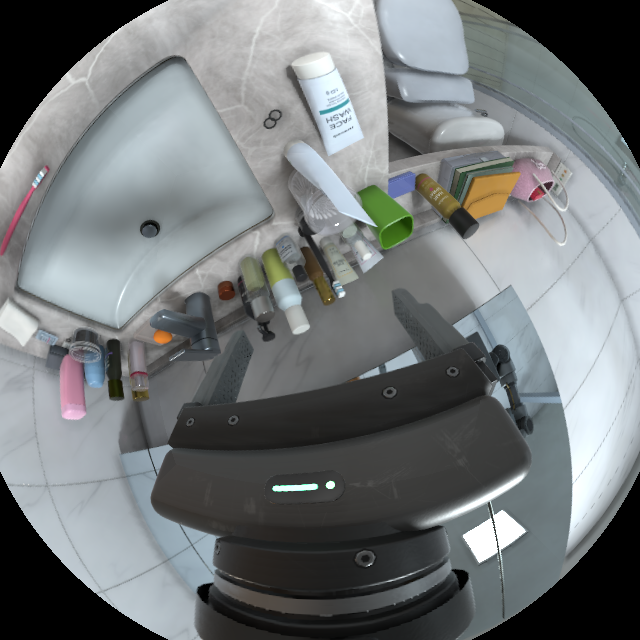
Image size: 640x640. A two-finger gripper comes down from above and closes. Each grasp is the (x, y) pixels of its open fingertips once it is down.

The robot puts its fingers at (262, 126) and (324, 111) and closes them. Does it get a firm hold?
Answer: No

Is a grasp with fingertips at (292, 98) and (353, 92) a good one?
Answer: Yes

